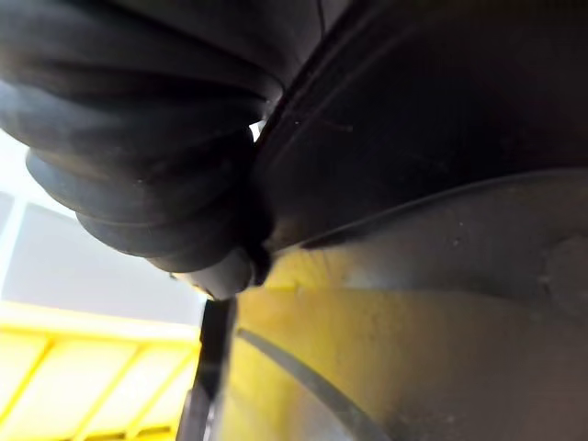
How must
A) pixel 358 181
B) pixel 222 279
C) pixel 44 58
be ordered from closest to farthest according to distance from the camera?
pixel 44 58 → pixel 358 181 → pixel 222 279

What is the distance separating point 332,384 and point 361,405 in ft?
0.05

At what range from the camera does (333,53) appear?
49 mm

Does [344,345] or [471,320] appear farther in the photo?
[344,345]

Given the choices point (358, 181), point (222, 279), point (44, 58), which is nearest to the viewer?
point (44, 58)

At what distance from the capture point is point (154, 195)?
6.2 centimetres

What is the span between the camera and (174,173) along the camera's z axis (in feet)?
0.20

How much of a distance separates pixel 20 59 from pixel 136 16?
0.02 metres

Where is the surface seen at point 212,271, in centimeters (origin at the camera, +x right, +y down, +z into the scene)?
(-2.2, 1.2, 8.3)

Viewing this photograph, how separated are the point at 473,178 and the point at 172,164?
0.06 metres

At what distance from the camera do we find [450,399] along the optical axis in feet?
0.14

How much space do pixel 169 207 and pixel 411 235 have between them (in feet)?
0.17

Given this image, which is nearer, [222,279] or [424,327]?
[424,327]

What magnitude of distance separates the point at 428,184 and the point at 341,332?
4.3 centimetres

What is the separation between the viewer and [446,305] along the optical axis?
0.04 meters

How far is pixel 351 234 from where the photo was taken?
6.0cm

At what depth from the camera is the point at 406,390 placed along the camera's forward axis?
4.8 centimetres

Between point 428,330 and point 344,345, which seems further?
point 344,345

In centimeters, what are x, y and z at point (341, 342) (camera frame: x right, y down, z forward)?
(1.4, 2.9, 7.3)

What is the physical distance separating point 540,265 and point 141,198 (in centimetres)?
7.1

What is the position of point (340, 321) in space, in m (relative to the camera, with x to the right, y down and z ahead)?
(0.014, 0.024, 0.073)

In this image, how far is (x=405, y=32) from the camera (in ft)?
0.14

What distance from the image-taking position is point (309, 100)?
5.6cm
